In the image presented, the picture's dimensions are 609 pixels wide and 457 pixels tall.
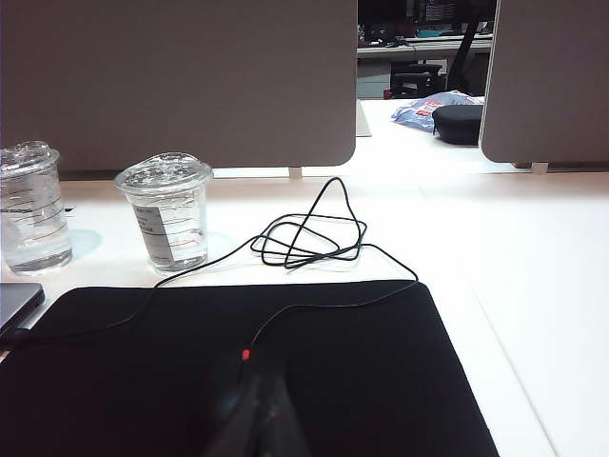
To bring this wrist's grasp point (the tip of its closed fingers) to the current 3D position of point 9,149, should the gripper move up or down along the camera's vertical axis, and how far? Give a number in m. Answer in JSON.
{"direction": "up", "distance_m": 0.121}

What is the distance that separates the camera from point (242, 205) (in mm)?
641

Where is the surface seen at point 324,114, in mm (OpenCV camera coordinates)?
(24, -179, 688)

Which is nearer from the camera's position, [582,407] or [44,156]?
[582,407]

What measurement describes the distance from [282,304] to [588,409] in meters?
0.249

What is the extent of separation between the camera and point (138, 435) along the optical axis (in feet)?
0.915

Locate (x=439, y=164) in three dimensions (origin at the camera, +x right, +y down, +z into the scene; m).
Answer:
(0.236, -0.115, 0.793)

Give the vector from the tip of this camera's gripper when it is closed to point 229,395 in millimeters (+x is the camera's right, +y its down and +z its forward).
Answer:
(-43, 71, 183)

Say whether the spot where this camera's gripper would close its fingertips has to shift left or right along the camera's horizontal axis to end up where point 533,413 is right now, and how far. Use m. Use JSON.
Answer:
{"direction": "right", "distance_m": 0.159}

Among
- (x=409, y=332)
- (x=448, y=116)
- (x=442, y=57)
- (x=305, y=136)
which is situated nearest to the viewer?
(x=409, y=332)

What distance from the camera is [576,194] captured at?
2.112ft

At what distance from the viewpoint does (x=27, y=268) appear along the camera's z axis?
0.473 metres

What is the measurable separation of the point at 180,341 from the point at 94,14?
20.78 inches

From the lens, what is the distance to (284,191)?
27.18 inches

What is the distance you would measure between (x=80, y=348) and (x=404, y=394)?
0.261m

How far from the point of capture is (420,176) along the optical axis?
2.413ft

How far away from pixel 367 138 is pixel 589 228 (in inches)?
20.96

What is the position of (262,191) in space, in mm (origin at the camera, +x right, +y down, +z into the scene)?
(-77, -57, 693)

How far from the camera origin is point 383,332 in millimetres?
366

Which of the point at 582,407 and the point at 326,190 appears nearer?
the point at 582,407

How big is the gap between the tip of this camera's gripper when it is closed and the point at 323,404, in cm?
22.0

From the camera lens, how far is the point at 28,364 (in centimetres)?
34.1

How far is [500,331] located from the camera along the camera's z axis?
370 mm

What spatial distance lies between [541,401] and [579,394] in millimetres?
30

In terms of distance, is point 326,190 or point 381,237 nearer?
point 381,237

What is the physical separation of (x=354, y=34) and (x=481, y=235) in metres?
0.337

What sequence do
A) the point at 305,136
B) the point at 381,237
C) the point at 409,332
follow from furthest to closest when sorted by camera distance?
the point at 305,136
the point at 381,237
the point at 409,332
